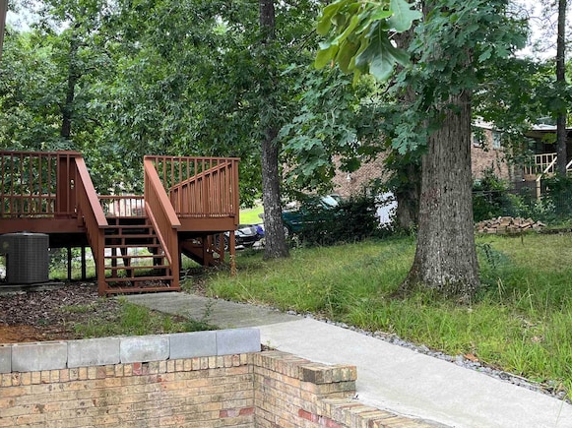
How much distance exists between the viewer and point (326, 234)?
1642cm

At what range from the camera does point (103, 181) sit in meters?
17.8

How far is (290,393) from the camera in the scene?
14.4ft

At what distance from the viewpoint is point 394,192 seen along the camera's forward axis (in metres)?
16.3

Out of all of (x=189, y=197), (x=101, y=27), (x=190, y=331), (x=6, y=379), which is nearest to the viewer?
(x=6, y=379)

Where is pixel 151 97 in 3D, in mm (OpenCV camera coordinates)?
(-2883, -2483, 12651)

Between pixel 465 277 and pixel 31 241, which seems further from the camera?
pixel 31 241

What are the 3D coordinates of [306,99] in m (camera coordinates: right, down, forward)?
(0.23, -1.27, 6.60)

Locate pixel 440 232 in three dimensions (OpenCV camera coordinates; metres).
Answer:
(1.71, 0.21, 6.61)

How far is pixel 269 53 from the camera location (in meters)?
11.2

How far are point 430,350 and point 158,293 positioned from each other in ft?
16.8

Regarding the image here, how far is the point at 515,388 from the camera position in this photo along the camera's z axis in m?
3.97

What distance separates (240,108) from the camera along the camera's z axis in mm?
12196

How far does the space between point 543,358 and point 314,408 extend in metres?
1.67

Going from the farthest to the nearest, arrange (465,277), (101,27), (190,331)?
(101,27)
(465,277)
(190,331)

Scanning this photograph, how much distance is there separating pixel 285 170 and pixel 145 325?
16.5 m

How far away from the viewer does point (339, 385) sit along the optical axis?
4.09 metres

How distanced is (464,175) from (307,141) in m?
1.91

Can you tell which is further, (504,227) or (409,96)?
(504,227)

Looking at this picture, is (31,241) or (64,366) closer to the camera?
(64,366)

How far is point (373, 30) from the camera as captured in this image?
2.26 meters

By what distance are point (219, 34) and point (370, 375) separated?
923 cm

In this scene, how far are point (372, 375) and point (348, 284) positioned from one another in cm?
288
